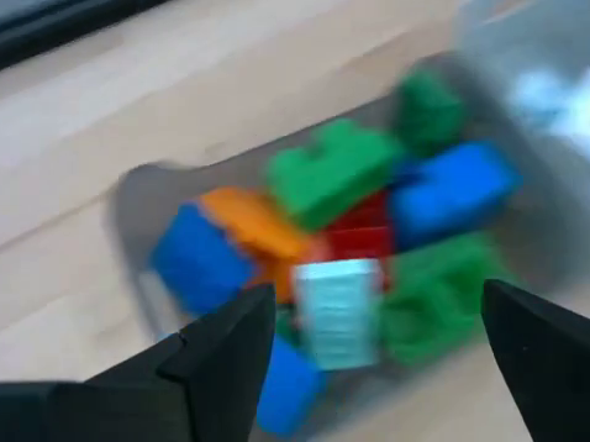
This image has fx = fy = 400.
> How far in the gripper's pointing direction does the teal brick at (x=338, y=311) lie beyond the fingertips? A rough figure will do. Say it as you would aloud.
Six centimetres
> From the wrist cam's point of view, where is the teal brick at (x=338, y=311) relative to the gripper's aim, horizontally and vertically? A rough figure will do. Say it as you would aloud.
Left: one centimetre, down: five centimetres
